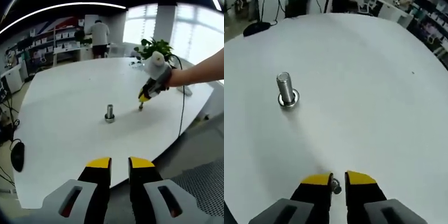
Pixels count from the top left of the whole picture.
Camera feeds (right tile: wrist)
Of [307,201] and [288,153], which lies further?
[288,153]

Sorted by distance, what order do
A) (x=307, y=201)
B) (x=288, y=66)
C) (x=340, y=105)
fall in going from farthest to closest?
(x=288, y=66) → (x=340, y=105) → (x=307, y=201)

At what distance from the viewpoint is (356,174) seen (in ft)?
0.313

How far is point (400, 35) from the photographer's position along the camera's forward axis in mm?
510

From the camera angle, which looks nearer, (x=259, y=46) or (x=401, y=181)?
(x=401, y=181)

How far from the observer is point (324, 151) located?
0.558ft

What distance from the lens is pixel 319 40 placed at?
0.298m

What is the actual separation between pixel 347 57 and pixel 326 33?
0.470ft

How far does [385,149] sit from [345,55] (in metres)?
0.236

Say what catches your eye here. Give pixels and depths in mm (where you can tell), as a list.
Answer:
- stud (285, 90): 153 mm
- table (381, 86): 257 mm
- washer (336, 186)

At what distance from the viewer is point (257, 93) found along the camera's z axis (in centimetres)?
19.0

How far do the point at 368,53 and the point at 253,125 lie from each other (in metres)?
0.336

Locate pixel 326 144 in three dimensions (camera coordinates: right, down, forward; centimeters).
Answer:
(-1.4, 4.9, 17.6)

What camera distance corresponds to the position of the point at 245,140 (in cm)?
14.9

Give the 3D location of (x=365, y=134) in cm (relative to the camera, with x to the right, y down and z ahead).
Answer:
(5.0, 3.8, 19.5)

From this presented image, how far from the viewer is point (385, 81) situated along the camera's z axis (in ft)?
0.881

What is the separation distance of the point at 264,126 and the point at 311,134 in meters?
0.078

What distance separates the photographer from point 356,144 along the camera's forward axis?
0.184 metres
